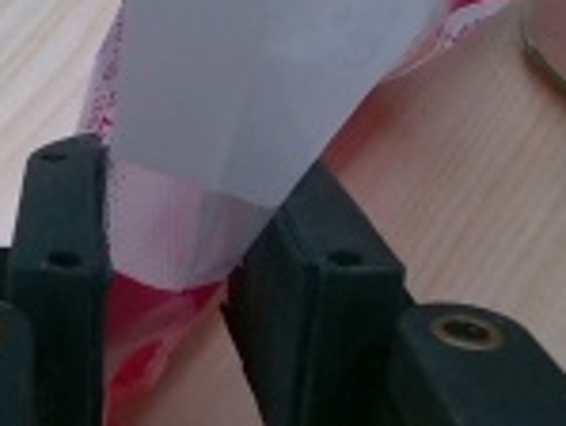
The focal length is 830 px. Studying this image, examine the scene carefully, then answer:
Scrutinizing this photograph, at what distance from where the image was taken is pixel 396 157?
0.193 m

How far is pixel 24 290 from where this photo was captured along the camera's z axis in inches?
3.03

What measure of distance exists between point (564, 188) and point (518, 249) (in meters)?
0.018

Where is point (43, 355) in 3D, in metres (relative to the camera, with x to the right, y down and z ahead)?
(-0.023, 0.014, 0.078)

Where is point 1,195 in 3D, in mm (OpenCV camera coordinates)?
(-69, -4, 194)

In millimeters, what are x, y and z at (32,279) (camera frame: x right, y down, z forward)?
(-24, 6, 77)

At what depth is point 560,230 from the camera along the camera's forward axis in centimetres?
18.1

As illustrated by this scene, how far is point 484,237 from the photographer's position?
0.181m

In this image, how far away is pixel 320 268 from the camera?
0.259ft

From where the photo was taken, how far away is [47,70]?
215 millimetres

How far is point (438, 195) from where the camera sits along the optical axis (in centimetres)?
18.7

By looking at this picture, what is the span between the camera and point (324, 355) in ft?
0.270

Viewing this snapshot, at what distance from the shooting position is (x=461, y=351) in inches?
2.96
